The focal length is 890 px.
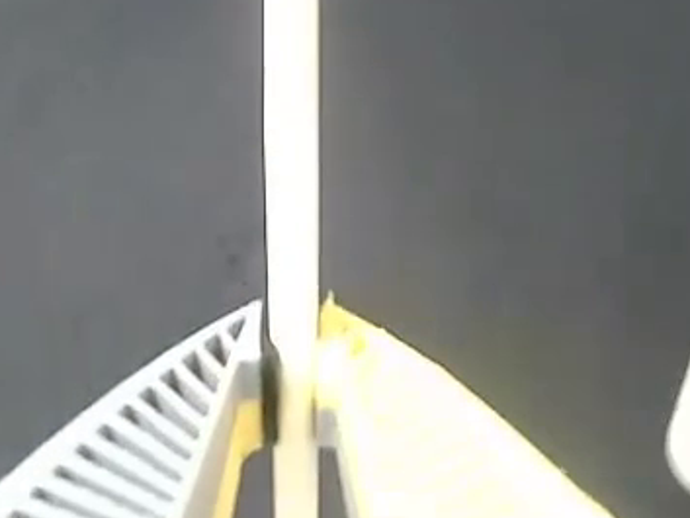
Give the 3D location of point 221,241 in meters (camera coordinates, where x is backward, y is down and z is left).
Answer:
(-0.406, -0.008, 0.056)

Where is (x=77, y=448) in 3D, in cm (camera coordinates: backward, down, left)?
(-9.8, 2.0, 2.9)

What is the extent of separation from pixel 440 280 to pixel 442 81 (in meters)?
0.098

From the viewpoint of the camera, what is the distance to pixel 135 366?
1.290 feet

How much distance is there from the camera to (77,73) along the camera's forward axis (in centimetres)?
44.6

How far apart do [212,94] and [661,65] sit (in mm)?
212

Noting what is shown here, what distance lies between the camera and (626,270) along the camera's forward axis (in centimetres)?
37.7

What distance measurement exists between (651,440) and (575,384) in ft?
0.112

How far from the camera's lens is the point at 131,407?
0.105 metres

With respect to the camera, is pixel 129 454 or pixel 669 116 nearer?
pixel 129 454

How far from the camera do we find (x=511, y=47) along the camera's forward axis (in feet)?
1.368

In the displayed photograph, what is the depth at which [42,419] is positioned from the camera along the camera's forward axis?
391 millimetres

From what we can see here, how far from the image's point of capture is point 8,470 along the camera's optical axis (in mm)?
386

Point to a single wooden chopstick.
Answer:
[288, 133]

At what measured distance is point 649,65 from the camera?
404mm

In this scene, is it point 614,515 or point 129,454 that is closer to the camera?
point 129,454

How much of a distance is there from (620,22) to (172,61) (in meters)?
0.218

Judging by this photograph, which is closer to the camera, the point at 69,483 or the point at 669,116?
the point at 69,483
